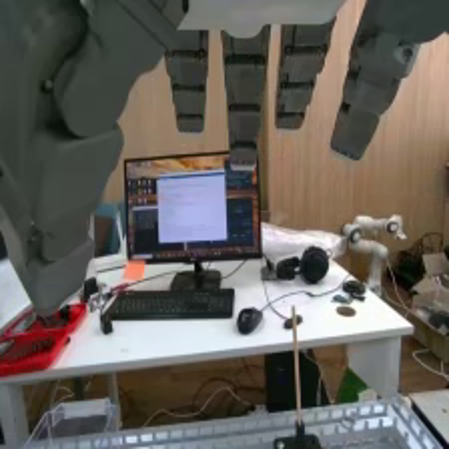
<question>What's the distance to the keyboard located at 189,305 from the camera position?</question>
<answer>Approximately 94.1cm</answer>
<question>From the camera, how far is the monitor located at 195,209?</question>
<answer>Approximately 108.9cm</answer>
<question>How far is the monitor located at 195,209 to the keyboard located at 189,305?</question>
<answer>Approximately 29.4cm</answer>
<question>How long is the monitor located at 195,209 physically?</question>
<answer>Approximately 53.8cm</answer>
